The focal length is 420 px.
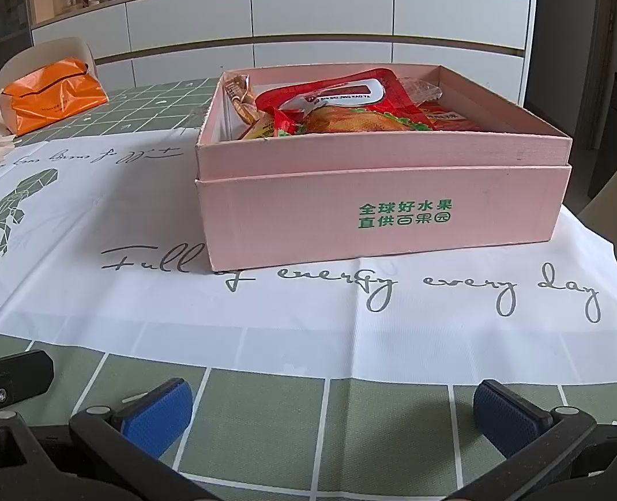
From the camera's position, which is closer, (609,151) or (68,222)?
(68,222)

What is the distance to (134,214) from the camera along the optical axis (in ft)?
0.901

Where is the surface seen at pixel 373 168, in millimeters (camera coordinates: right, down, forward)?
(30, -38, 196)

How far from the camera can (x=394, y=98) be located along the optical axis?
25.9 cm

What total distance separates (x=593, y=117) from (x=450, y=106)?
112.41 inches

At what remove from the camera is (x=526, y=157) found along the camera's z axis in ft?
0.650

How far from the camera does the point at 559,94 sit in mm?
2631

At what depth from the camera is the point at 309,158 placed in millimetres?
190

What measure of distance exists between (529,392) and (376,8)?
1.225 metres

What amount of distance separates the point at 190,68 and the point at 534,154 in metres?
1.272

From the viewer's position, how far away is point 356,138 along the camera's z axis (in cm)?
18.8

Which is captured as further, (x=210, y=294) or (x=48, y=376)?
(x=210, y=294)

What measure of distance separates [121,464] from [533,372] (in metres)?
0.155

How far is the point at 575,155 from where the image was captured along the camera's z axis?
233.0cm

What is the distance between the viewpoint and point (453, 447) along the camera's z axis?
0.429 feet

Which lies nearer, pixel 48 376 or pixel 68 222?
pixel 48 376

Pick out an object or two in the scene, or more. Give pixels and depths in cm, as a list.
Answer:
- pale pink rectangular cardboard box [385, 216]: 20.9 cm

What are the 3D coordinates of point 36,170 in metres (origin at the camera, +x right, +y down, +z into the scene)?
(-0.275, -0.085, 0.367)
